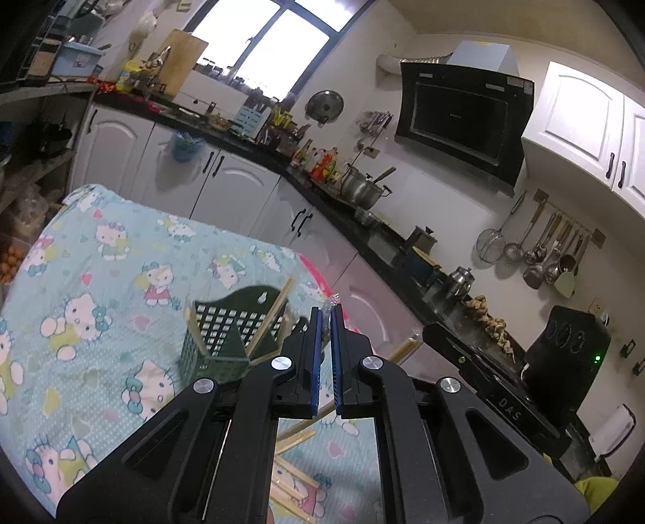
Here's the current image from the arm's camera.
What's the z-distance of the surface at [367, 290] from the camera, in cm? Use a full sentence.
Measured from the camera, the surface at [367, 290] is 79.4 cm away.
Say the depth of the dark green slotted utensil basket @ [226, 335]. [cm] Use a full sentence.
From where the picture was taken, the dark green slotted utensil basket @ [226, 335] is about 30.8 cm away.
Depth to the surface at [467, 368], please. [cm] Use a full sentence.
In this image, the depth of the surface at [467, 368] is roughly 14.4 cm.
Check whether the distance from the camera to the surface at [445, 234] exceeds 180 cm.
Nope.
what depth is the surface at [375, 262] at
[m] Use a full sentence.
The surface at [375, 262] is at a depth of 0.781 m.
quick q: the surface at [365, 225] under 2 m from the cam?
Yep.
